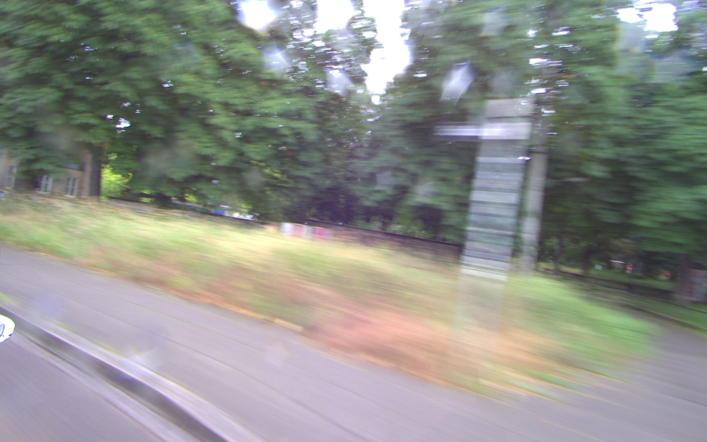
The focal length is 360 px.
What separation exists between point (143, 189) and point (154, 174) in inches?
31.3

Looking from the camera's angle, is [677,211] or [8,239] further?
[677,211]

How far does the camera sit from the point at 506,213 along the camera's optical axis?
12.5m

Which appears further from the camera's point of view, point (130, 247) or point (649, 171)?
point (649, 171)

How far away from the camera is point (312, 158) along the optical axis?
15.4m

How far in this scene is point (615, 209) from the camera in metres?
14.5

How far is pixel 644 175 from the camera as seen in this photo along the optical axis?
13.2m

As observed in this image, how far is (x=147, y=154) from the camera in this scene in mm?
15629

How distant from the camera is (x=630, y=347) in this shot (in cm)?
590

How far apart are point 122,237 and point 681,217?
16032 millimetres

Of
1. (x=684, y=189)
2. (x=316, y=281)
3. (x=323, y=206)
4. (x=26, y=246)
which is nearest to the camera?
(x=316, y=281)

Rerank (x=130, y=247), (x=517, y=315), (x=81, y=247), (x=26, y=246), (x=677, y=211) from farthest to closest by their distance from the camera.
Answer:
(x=677, y=211), (x=26, y=246), (x=81, y=247), (x=130, y=247), (x=517, y=315)

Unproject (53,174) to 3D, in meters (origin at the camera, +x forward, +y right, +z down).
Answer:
(12.46, -10.34, -1.87)

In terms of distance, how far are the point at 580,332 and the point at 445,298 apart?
7.34 ft

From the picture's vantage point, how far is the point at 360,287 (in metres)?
5.46

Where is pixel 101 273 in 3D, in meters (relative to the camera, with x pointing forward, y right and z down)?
(6.73, -4.69, 0.76)

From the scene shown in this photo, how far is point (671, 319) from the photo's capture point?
11790mm

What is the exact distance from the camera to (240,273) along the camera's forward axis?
19.9 ft

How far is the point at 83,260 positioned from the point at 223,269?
10.8 feet

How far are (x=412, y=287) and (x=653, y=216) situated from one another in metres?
11.4

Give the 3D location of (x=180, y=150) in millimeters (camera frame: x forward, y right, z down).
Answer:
(13061, -6292, -2767)

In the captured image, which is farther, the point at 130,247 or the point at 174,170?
the point at 174,170

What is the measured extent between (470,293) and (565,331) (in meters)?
1.48
